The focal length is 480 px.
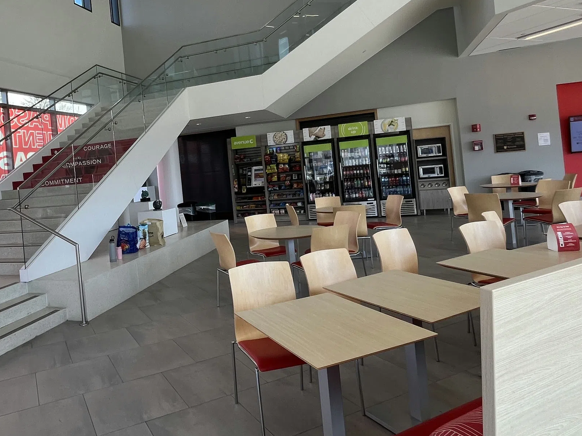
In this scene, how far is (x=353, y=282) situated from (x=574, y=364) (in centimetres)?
191

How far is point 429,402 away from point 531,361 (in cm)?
216

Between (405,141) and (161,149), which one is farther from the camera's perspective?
(405,141)

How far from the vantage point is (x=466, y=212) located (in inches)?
286

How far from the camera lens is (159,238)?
7.14 meters

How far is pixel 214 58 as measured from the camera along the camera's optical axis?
29.9ft

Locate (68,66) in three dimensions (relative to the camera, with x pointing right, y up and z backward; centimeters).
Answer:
(-497, 338, -955)

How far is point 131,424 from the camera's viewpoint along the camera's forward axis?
2808 mm

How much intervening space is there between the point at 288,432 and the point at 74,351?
2.13 metres

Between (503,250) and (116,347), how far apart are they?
307 cm

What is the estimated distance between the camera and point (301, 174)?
11.9 meters

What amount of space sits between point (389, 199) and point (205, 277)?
2.77 metres

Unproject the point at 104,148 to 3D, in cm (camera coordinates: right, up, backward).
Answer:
(-258, 96, -612)

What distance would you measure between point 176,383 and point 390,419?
1.38 meters

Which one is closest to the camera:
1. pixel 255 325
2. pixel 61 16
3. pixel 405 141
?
pixel 255 325

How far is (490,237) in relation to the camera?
4.26 meters

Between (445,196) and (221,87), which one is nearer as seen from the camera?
(221,87)

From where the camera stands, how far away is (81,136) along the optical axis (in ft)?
19.2

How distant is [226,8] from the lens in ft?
39.0

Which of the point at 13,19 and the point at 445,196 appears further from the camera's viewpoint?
the point at 445,196

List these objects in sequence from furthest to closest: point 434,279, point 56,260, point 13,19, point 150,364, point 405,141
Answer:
1. point 405,141
2. point 13,19
3. point 56,260
4. point 150,364
5. point 434,279

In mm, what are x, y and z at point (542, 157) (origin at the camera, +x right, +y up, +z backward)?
(4956, 1325, -10889)

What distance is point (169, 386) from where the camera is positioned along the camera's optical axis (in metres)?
3.29
